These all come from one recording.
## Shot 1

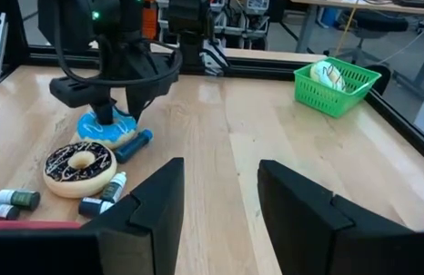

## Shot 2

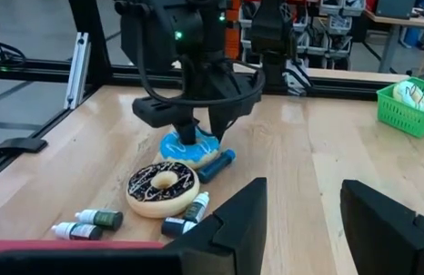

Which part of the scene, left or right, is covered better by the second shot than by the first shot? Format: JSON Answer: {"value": "left"}
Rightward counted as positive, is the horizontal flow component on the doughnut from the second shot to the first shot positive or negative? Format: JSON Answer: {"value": "negative"}
